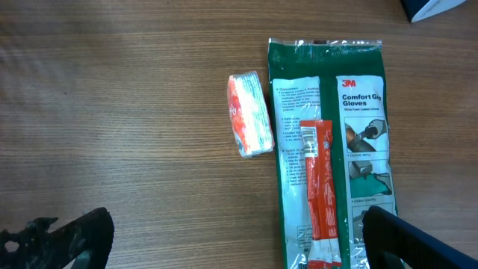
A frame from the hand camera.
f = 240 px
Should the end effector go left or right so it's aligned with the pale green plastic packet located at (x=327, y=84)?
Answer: Right
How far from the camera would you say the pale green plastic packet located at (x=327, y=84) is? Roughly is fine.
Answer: 264 millimetres
